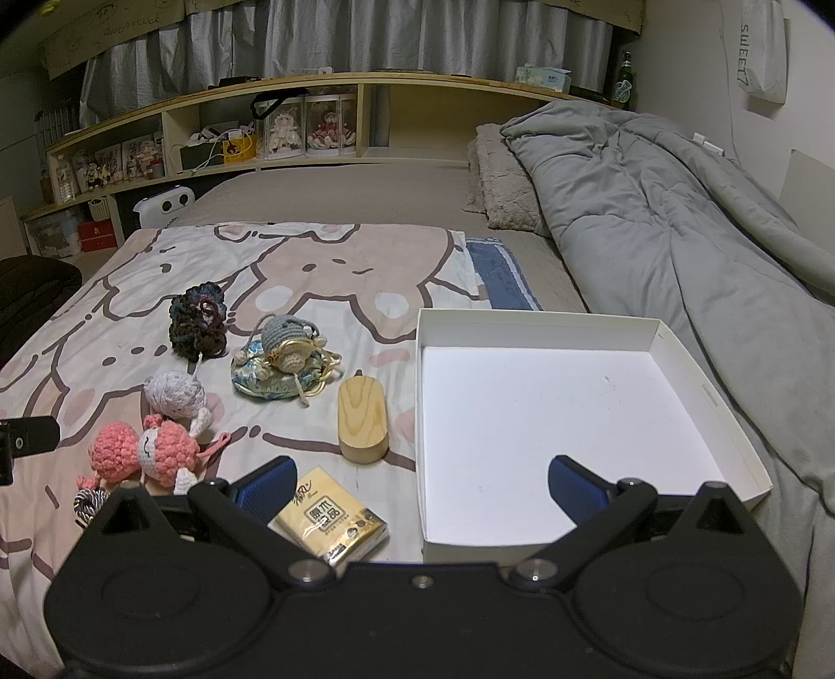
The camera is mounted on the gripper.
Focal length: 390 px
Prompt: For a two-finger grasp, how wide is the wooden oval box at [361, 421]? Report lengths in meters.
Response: About 0.045 meters across.

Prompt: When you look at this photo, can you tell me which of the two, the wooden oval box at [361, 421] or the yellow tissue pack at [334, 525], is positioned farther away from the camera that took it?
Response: The wooden oval box, it's more distant.

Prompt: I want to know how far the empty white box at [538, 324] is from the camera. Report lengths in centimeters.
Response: 43.6 centimeters or so.

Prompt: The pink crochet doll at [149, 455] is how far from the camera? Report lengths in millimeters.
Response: 251 millimeters.

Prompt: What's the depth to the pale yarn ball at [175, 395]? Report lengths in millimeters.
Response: 296 millimeters or so.

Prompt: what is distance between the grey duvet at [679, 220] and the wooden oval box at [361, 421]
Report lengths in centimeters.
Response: My estimate is 61.4 centimeters.

